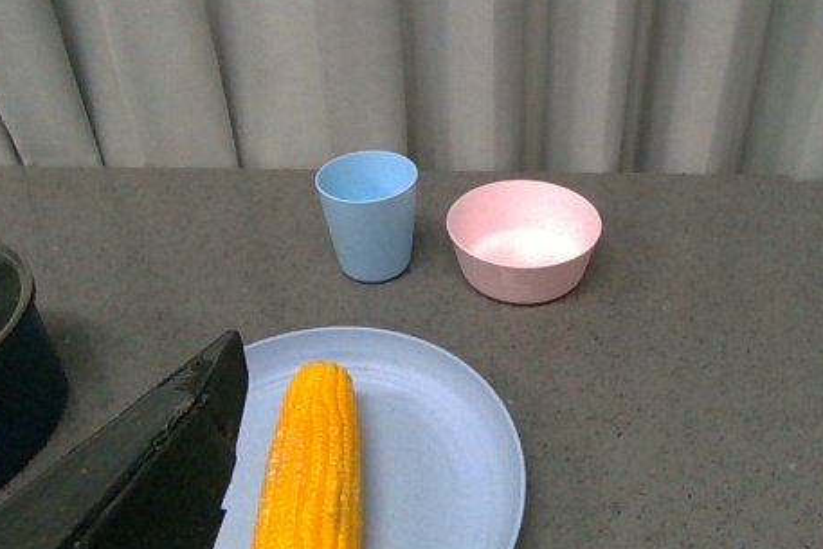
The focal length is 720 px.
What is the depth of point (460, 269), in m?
0.582
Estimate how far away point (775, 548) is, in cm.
36.9
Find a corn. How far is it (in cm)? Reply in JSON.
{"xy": [305, 488], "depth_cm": 34.6}
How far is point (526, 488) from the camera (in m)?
0.403
